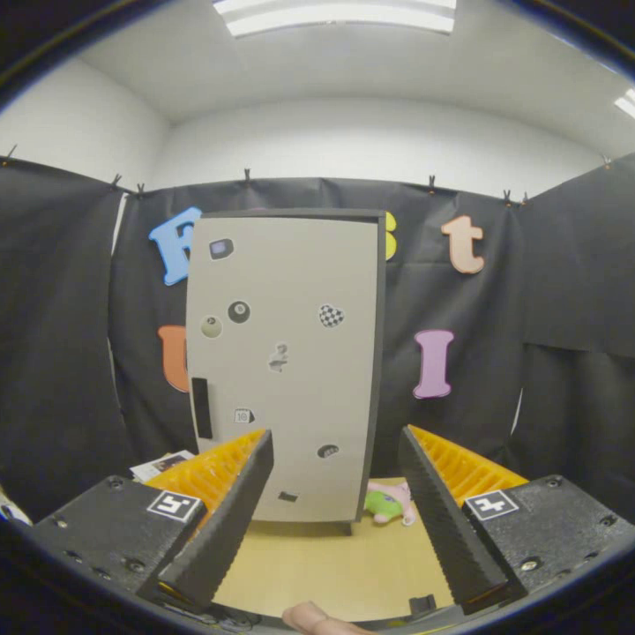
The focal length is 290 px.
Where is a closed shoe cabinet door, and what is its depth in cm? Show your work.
Location: (285, 370)
Endpoints: (187, 363), (377, 371)
Span in pixels = sqrt((377 - 187)**2 + (371 - 363)**2) = 190 px
Real span ~ 37.7 cm
Depth = focal length * real span / span in pixels = 290 * 37.7 / 190 = 57.5 cm
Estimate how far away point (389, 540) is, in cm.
61.2
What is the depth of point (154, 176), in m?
1.212
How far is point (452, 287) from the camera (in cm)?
113.1
